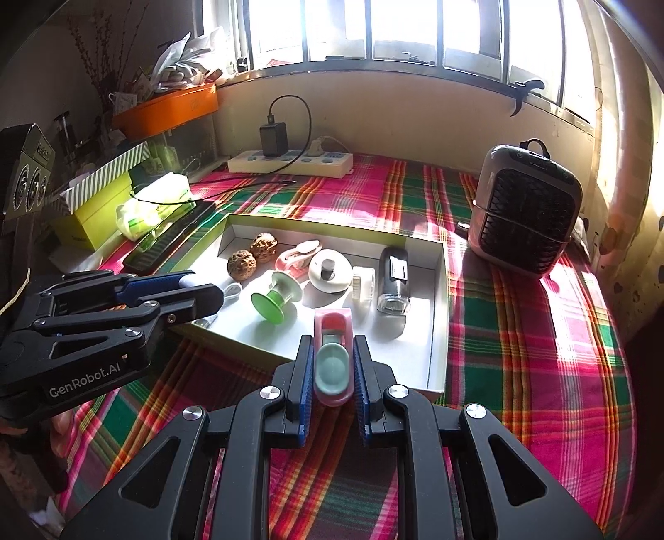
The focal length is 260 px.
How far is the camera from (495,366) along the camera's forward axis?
0.167 m

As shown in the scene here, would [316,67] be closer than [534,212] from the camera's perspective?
No

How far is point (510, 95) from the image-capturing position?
302 mm

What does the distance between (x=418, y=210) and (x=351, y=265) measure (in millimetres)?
154

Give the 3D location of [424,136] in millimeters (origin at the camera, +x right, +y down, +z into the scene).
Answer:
(193, -290, 440)

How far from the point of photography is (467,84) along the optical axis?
0.329 meters

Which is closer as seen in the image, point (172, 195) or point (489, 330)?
point (489, 330)

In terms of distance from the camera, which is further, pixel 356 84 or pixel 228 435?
pixel 356 84

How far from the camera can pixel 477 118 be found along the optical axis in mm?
367

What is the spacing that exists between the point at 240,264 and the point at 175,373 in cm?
11.9

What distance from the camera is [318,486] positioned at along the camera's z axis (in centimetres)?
11.9

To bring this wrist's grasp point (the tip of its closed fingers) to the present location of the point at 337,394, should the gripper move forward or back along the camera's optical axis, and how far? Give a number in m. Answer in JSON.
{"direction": "back", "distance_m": 0.033}

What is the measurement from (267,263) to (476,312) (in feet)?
0.703

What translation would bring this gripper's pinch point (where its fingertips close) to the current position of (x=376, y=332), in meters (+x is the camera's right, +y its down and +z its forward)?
(0.036, 0.006, 0.070)

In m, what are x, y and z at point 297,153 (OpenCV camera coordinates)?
(-0.065, -0.248, 0.462)

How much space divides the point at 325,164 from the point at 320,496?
442 millimetres

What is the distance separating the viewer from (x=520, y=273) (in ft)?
0.761

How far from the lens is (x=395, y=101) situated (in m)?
0.410

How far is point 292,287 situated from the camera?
20.6cm

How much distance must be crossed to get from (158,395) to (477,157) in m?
0.623

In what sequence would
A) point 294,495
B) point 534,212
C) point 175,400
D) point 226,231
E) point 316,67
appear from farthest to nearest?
point 316,67, point 226,231, point 534,212, point 175,400, point 294,495

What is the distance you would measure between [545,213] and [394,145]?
14.89 inches

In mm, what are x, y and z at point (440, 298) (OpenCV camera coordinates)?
(93, 17, 200)

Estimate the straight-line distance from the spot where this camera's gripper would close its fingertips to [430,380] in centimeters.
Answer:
8.4

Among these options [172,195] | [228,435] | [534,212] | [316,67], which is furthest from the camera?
[316,67]

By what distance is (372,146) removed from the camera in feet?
1.620

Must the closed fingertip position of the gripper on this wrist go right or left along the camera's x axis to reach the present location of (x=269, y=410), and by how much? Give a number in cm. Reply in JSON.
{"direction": "left", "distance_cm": 2.0}
